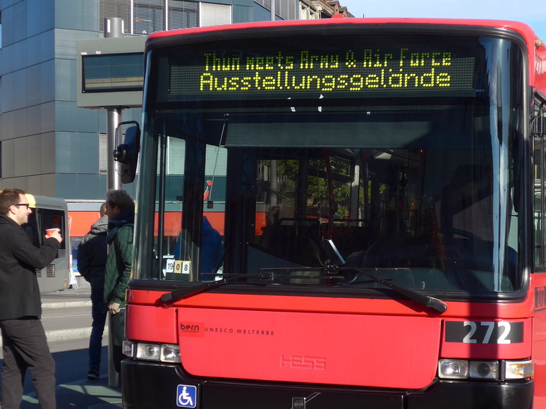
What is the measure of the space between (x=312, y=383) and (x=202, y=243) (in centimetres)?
111

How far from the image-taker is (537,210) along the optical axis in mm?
5940

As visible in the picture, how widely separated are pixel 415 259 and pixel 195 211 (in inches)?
56.6

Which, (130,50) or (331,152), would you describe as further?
(130,50)

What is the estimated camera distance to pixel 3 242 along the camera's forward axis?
7.15 meters

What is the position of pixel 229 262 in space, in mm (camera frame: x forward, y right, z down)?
(6165, -264, 355)

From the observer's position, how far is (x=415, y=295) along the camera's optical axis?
556 centimetres

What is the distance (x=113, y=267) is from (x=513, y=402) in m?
3.74

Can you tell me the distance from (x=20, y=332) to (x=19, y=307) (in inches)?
7.2

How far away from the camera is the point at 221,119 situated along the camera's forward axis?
626 cm

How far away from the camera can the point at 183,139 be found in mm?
6351

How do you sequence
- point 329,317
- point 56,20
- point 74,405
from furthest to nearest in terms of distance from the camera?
point 56,20 > point 74,405 > point 329,317

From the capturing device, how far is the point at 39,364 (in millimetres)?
7246

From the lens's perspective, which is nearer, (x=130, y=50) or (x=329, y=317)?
(x=329, y=317)

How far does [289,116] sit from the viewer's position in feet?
20.0

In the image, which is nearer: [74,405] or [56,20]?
[74,405]

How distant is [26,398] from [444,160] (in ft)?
17.1

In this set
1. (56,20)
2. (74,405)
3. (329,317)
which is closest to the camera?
(329,317)

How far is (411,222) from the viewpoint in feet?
19.0

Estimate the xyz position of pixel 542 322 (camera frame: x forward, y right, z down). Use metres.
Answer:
(5.94, 1.61, 0.70)

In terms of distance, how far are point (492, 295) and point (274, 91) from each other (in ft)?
5.90

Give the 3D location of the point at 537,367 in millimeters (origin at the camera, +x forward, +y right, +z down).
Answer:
(5771, 1536, 947)

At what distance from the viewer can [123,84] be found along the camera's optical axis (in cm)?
1054
